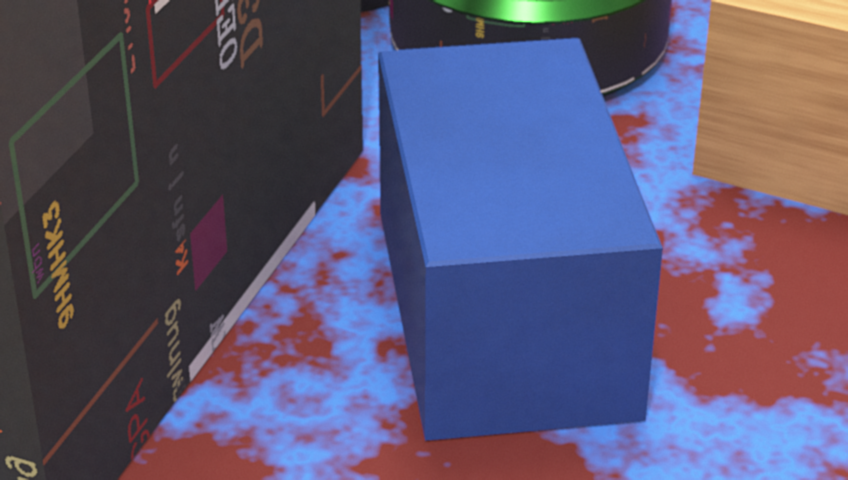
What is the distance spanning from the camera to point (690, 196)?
0.500m

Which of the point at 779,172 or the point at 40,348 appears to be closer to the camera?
the point at 40,348

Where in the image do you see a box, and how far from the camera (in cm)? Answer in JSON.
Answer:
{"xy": [514, 240], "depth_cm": 39.7}

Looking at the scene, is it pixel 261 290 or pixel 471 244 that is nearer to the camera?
pixel 471 244

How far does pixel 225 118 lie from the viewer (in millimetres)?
422

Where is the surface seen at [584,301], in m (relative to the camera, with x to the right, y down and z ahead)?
(0.035, 0.013, 0.402)

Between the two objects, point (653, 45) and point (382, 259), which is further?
point (653, 45)

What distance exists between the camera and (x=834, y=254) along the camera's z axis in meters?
0.479

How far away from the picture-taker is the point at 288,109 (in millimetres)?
457

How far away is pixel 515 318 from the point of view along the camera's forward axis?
0.403 m

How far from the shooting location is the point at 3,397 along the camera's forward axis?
36.7 cm

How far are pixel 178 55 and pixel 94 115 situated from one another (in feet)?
0.115

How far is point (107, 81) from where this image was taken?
364 mm

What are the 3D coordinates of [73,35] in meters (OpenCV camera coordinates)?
(-0.066, -0.039, 0.348)

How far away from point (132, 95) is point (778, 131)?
190 mm

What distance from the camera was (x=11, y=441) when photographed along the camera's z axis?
0.375 metres

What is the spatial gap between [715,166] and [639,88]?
5.0cm

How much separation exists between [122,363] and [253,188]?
6.6 cm
